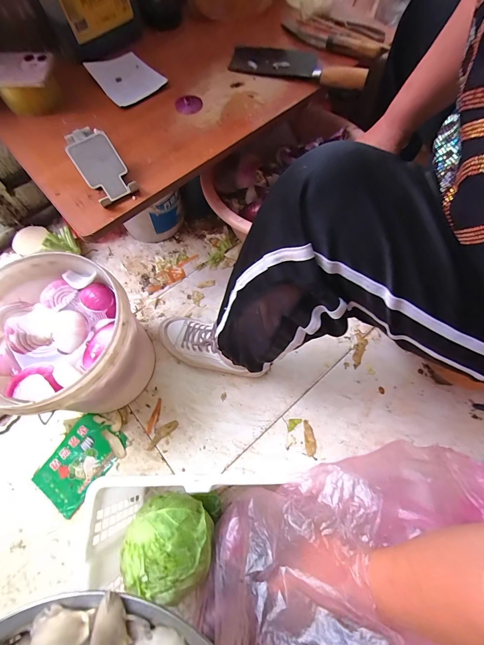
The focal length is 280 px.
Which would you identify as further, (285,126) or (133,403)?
(285,126)

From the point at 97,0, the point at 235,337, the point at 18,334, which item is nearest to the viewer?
the point at 235,337

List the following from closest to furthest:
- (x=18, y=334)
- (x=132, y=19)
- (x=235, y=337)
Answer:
(x=235, y=337) → (x=18, y=334) → (x=132, y=19)

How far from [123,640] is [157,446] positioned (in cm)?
33.2

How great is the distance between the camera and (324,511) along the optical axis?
342mm

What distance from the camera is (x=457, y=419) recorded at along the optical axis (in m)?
0.576

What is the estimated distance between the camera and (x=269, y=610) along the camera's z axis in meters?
0.314

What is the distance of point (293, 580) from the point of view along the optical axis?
0.331 m

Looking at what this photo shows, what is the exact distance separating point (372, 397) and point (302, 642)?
1.348 feet

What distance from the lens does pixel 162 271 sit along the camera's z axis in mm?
721

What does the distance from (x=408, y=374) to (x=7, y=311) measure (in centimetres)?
76.8

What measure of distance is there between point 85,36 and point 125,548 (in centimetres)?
90.1

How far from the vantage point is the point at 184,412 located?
23.21 inches

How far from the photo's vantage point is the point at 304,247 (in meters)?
0.226

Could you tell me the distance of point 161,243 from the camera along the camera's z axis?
75.8 centimetres

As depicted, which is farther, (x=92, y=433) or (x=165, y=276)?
(x=165, y=276)

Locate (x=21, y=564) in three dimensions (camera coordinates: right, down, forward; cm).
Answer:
(-38.9, 42.9, 49.8)

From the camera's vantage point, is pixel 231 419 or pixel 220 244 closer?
pixel 231 419

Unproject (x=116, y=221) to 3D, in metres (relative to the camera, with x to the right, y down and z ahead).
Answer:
(-0.203, -0.164, 0.457)

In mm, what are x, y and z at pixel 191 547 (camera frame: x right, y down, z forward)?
(-71, 314, 395)

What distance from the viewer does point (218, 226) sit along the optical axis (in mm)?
773

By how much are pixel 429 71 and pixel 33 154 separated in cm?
58.7

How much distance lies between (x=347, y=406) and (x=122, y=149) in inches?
26.00
